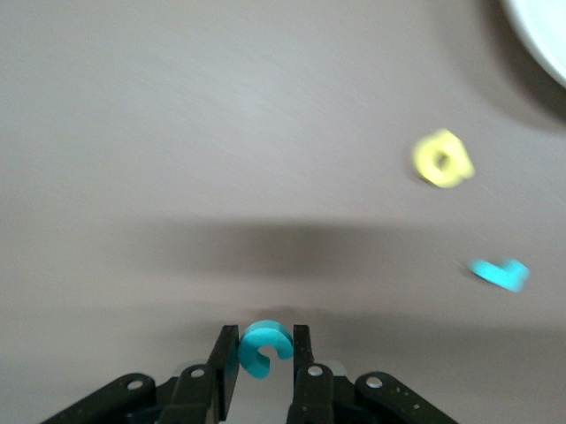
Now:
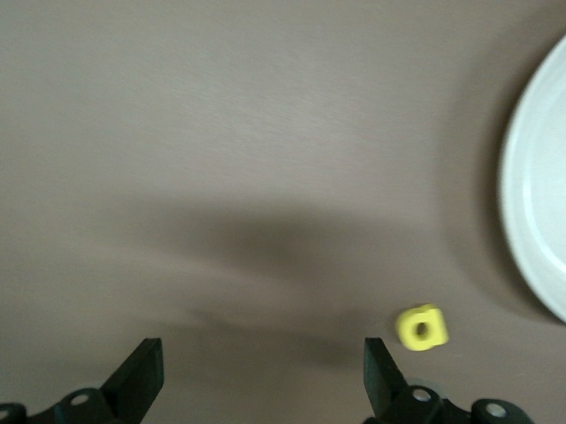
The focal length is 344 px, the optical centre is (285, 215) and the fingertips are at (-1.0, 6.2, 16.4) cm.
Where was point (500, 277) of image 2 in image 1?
[516, 89]
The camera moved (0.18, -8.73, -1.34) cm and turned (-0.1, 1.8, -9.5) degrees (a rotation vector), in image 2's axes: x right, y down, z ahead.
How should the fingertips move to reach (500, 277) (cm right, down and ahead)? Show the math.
Match in image 1: (516, 89)
Lens distortion: small
With the camera's turn undone = (516, 89) rotated by (0.1, -1.8, 9.5) degrees = (518, 129)
Disparity in y = 129 - 277 = -148 px
Pixels from centre = 129 - 215 = -86 px
Depth = (focal length × move down - pixels from centre × move ahead) / disparity = (344 × (-8.73) - (-86) × (-1.34)) / (-148) = (-3003.12 - 115.24) / (-148) = -3118.36 / (-148) = 21.1 cm
Right of the camera = (x - centre x) × depth / focal length = (500 - 285) × 21.1 / 344 = 13.2 cm
Down from the camera = (y - centre y) × depth / focal length = (277 - 215) × 21.1 / 344 = 3.8 cm
From the fingertips = (right, down, depth) - fingertips = (13.2, 3.8, 21.1) - (-1.0, 6.2, 16.4) = (14.2, -2.4, 4.7) cm
Between the fingers? no
